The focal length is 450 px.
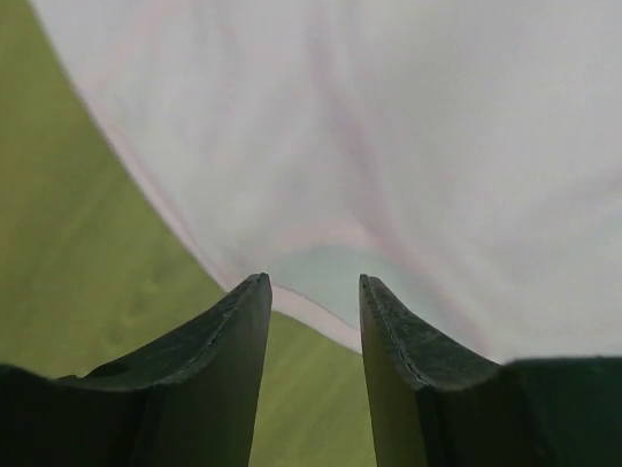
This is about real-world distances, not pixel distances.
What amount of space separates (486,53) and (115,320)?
10.54 inches

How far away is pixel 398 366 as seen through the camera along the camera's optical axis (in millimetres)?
74

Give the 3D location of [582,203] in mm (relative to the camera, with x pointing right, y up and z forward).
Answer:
(156, 18, 250)

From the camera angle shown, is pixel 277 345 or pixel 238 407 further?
pixel 277 345

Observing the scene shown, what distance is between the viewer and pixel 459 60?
238mm

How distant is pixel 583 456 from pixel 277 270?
0.804 ft

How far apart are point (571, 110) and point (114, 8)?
255mm

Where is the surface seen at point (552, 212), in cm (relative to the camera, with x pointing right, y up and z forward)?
(13.9, 1.2, 25.2)

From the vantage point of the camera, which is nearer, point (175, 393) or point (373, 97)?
point (175, 393)

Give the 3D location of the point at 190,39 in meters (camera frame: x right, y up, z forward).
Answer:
(-0.065, 0.105, 0.245)

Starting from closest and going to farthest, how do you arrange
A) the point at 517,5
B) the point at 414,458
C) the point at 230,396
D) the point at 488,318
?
the point at 414,458 → the point at 230,396 → the point at 517,5 → the point at 488,318

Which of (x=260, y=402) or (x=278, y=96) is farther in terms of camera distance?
(x=260, y=402)

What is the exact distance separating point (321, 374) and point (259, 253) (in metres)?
0.086

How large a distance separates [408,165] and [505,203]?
0.060 meters

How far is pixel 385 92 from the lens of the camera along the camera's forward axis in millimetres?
245

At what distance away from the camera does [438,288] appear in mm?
266

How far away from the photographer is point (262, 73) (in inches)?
9.73

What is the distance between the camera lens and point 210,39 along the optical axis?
0.245 meters

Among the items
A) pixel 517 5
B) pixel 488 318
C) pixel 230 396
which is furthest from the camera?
pixel 488 318

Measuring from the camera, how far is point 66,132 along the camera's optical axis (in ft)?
0.857

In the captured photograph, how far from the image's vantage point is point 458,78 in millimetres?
240

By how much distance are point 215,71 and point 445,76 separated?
0.412 ft

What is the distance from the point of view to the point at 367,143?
0.251 metres
